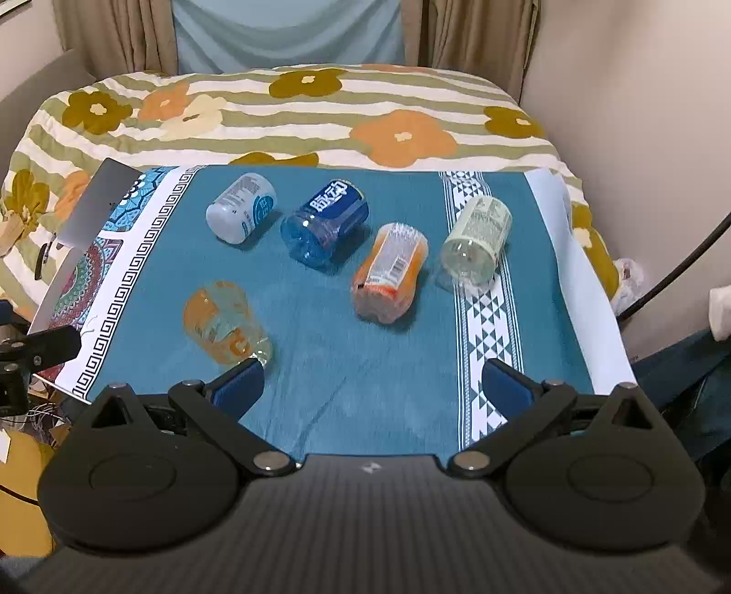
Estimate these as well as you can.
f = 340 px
Where along the depth axis is the teal patterned tablecloth located at (347, 366), counting from the camera?
12.2 inches

the point at (285, 147) or the point at (343, 302) nearer to camera
the point at (343, 302)

Is the point at (329, 439) nearer to the camera than the point at (295, 178), or the other way round?
the point at (329, 439)

I'd like the distance from the camera to the point at (352, 236).
15.8 inches

Find the real distance, not the image one, between the point at (329, 439) and the teal patterned tablecloth located at (347, 366).
2.8 inches

please estimate depth for the point at (330, 88)
39.0 inches

